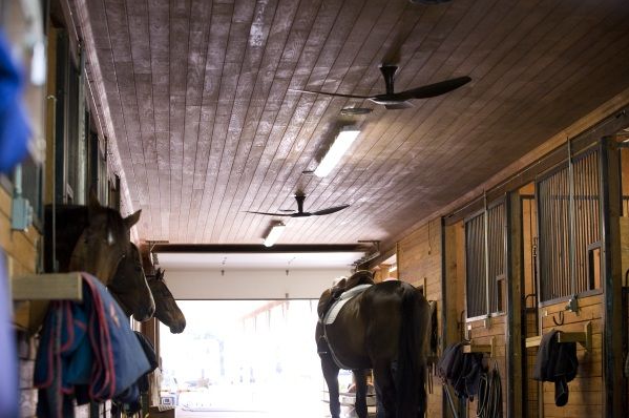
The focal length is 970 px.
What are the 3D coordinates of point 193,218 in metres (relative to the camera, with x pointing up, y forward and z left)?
(-0.13, 12.96, 1.61)

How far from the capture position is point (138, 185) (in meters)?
10.6

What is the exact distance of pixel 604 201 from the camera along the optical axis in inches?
284

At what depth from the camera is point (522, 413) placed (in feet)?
30.3

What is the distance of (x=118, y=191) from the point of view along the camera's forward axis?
964cm

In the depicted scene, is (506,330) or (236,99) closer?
(236,99)

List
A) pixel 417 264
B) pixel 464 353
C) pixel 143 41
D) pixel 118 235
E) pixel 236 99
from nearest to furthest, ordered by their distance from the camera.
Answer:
pixel 118 235, pixel 143 41, pixel 236 99, pixel 464 353, pixel 417 264

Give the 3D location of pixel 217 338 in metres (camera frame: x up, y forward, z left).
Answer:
(-4.93, 37.00, 3.67)

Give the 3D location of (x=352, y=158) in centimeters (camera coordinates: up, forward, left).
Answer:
(49, 934, -36)

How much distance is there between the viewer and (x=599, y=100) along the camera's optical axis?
7350 millimetres

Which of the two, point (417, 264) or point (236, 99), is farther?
point (417, 264)

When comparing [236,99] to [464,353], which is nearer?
[236,99]

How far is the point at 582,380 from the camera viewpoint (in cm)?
771

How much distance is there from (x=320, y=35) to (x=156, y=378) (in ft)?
33.2

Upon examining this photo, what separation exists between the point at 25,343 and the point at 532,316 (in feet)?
23.2

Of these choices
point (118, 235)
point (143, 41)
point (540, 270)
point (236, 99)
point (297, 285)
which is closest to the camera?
point (118, 235)

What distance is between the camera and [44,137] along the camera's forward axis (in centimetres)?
391

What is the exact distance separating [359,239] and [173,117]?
8.04 meters

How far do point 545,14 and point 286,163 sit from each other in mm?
4405

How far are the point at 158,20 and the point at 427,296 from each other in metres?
8.13

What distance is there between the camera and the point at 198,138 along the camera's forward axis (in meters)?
8.41

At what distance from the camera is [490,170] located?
10.0 meters

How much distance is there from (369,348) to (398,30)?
3328 mm
